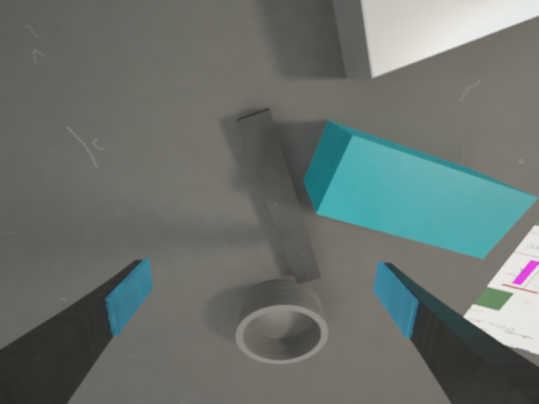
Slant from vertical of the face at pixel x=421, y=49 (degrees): 90
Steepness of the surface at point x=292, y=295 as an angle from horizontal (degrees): 90
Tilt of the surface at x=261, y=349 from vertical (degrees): 1
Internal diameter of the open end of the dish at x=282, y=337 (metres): 0.06
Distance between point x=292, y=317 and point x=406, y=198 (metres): 0.13
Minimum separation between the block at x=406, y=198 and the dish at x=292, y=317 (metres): 0.07
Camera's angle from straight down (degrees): 27
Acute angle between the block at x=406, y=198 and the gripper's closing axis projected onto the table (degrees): 16
